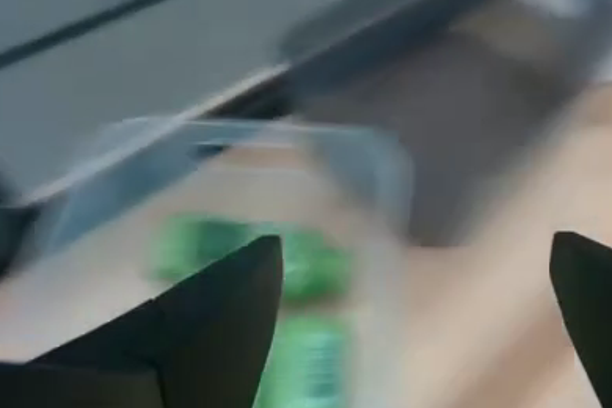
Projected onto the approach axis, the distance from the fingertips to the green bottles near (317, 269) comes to 5.4in.
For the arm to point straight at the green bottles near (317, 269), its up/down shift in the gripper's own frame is 3.7in down.
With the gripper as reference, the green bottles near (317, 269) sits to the left.
